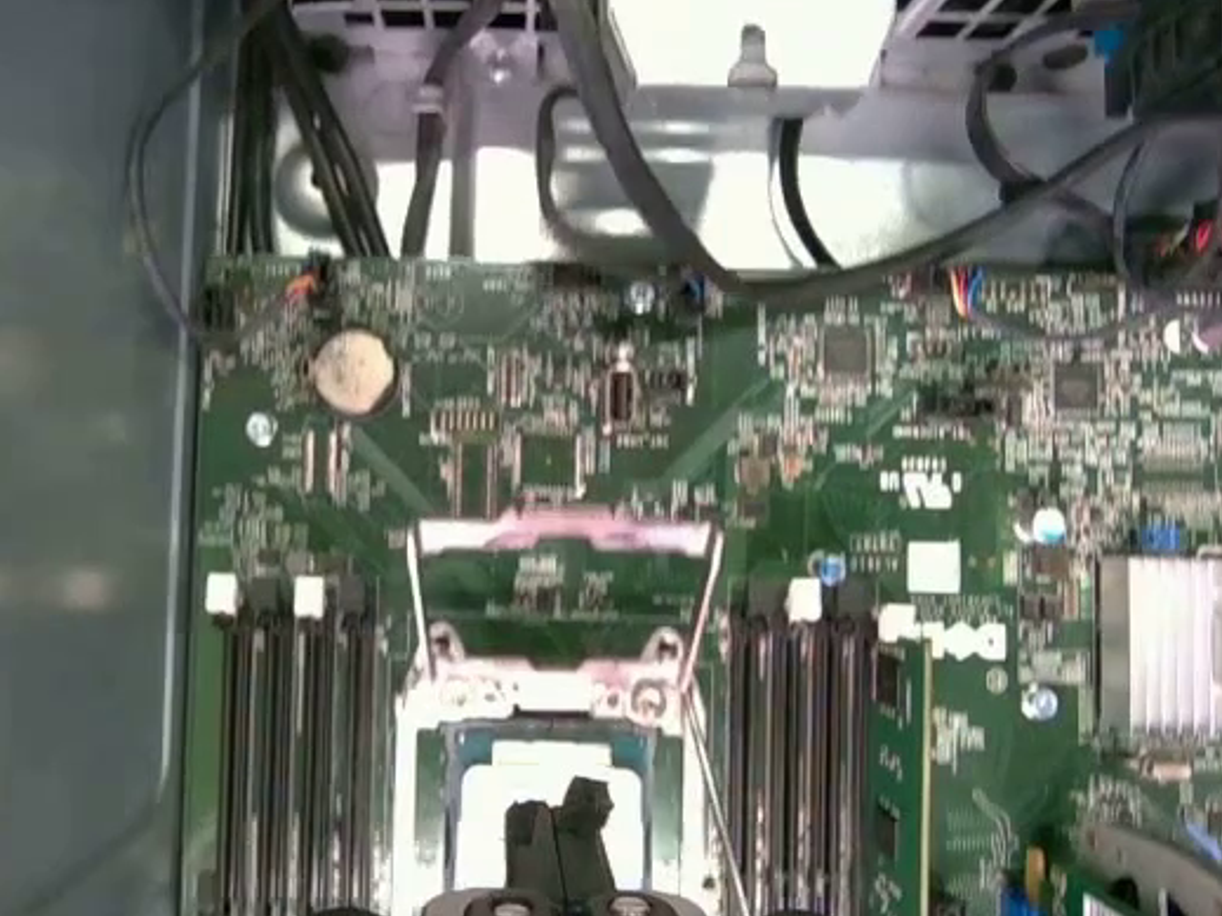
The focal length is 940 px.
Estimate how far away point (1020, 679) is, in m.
0.232
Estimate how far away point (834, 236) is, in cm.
25.1
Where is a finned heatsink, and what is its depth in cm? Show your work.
Location: (1173, 644)
Endpoints: (1176, 556), (1176, 731)
Span in pixels = 731 - 556 = 175 px
True span ≈ 4.2 cm
Depth = focal length × true span / span in pixels = 940 × 4.2 / 175 = 22.6 cm
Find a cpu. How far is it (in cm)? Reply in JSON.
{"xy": [507, 773], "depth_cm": 22.5}
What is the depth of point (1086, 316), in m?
0.236
